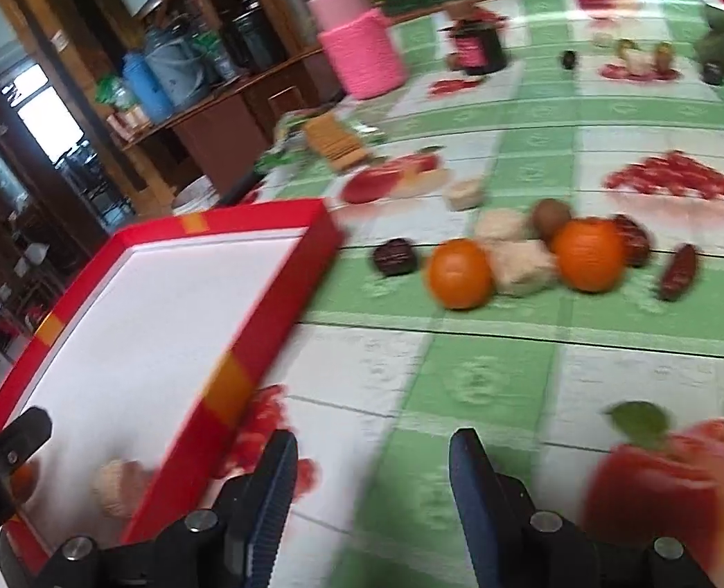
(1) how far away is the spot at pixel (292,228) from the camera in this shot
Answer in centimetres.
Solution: 27.8
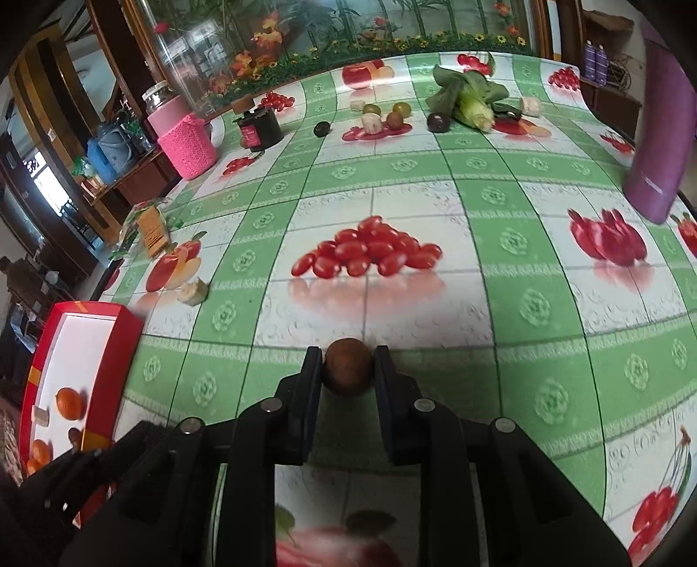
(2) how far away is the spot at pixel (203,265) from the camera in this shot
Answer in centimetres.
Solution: 21.3
